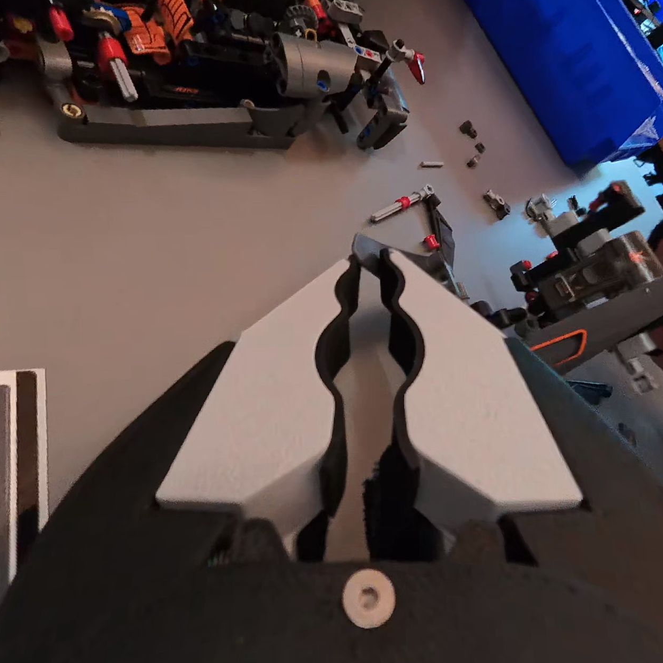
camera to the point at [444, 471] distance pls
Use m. Depth: 0.067 m.
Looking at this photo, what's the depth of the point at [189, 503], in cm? The depth is 6.8 cm.
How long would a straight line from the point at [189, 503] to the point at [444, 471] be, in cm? The distance is about 3.9 cm.
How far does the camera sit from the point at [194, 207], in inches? Looks like 7.1 in.
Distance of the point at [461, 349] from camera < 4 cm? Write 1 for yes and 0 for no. 0
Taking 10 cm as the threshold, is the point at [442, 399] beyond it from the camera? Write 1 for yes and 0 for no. 0
